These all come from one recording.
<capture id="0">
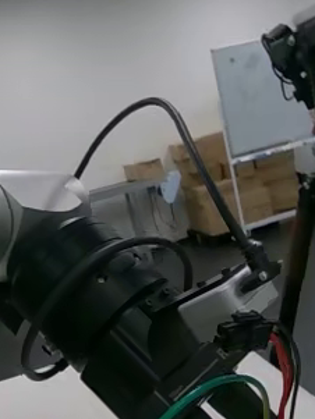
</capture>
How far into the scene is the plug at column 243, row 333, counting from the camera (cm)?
23 centimeters
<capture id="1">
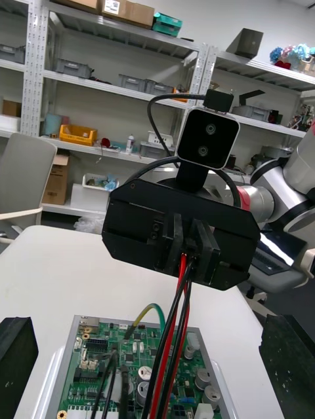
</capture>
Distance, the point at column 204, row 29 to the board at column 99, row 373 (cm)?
281 centimeters
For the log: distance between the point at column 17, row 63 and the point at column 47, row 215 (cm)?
135 centimeters
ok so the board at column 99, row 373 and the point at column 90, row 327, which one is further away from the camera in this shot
the point at column 90, row 327
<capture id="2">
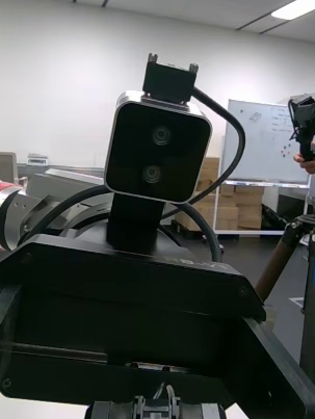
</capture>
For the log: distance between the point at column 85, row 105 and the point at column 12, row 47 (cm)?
98 centimeters
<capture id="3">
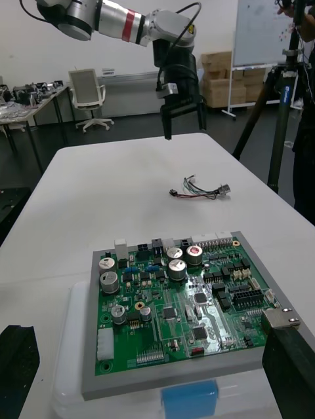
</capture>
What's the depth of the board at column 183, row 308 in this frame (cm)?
25 centimeters
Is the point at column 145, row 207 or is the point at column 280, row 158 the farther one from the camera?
the point at column 280, row 158
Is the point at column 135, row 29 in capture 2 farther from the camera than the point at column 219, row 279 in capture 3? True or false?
true
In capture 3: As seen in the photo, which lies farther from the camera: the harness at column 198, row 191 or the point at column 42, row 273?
the harness at column 198, row 191
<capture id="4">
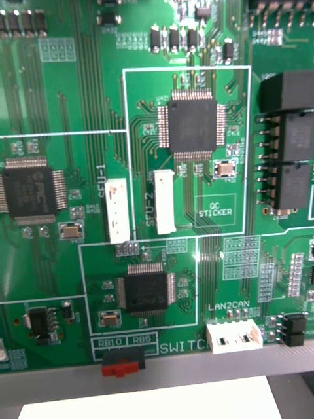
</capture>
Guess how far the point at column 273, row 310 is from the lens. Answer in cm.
6 centimeters
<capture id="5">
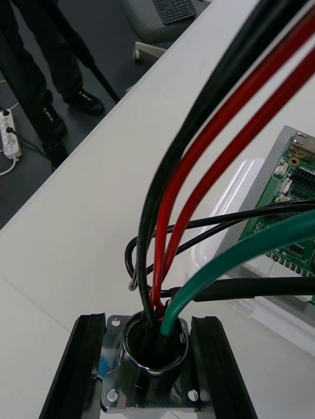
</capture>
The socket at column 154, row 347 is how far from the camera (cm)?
8 centimeters
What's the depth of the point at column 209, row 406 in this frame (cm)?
7 centimeters
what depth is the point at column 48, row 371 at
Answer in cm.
30 centimeters
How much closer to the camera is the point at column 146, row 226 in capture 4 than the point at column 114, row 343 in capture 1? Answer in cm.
28 centimeters
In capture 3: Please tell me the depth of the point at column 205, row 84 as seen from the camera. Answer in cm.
460 centimeters
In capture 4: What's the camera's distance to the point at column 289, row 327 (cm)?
7 centimeters
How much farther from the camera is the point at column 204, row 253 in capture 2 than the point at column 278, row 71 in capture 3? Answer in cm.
330 centimeters
